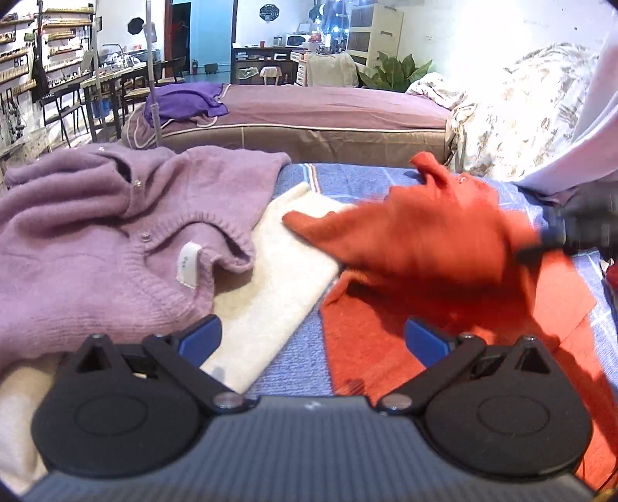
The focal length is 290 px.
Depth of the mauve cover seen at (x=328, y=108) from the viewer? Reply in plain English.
Looking through the camera, the mauve cover seen at (x=328, y=108) is about 940 millimetres away.
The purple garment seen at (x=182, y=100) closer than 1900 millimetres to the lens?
yes
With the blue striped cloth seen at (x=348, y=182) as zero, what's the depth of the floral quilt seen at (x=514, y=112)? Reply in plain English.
From the viewpoint, the floral quilt seen at (x=514, y=112) is farther than the blue striped cloth seen at (x=348, y=182) by approximately 277 millimetres.
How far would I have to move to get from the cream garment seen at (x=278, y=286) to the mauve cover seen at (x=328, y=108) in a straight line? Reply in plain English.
The vector from the cream garment seen at (x=278, y=286) to the mauve cover seen at (x=328, y=108) has a length of 842 millimetres.
